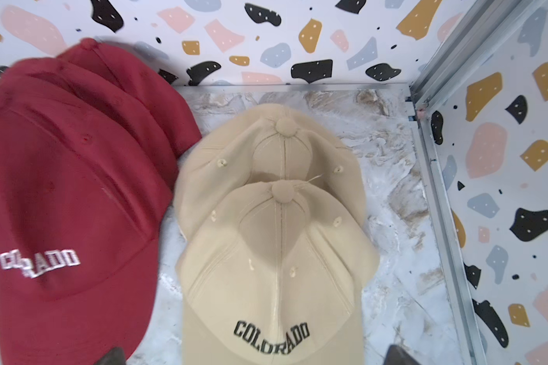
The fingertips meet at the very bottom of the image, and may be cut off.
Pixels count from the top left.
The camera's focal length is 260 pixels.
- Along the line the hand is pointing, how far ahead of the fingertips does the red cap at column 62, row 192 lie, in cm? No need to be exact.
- 14 cm
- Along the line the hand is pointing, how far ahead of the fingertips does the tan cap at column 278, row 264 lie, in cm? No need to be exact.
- 9 cm
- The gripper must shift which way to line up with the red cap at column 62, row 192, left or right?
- left
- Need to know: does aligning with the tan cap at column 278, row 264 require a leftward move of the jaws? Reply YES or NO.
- NO
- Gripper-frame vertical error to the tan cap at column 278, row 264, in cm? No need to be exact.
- down 3 cm
